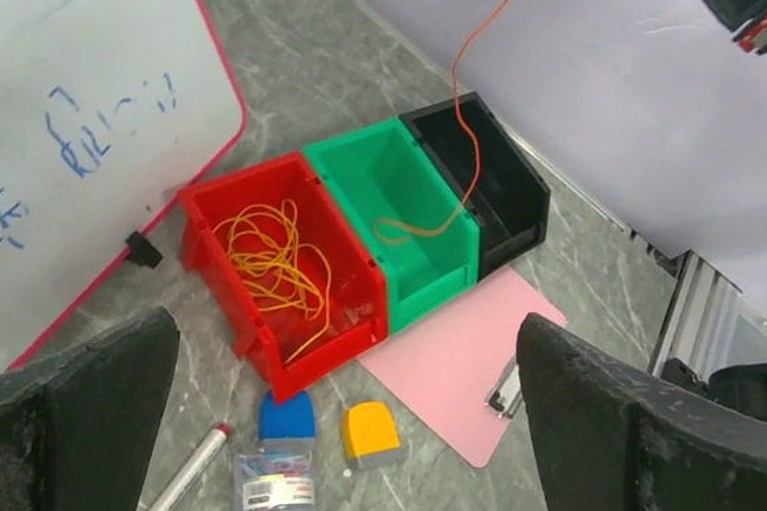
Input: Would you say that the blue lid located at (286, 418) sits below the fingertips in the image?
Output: yes
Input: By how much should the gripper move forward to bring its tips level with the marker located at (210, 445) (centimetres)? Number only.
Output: 8.7
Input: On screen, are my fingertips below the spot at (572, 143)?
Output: yes
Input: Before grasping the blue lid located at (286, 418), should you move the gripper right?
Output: no
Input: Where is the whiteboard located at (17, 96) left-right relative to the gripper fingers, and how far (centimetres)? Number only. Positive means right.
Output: -22.1
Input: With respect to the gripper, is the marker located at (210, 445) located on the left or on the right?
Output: left
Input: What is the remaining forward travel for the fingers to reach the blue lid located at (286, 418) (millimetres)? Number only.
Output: 112
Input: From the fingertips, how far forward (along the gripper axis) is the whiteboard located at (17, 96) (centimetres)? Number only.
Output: 23.1
